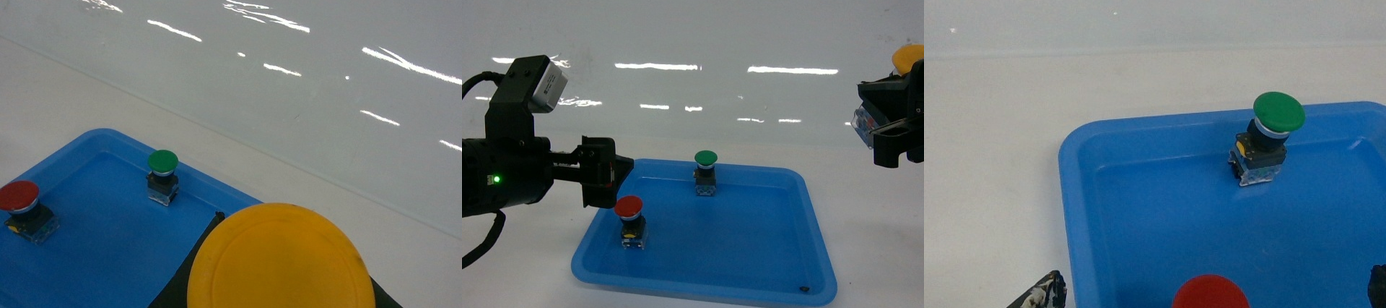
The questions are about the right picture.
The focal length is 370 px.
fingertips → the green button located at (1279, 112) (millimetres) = 198
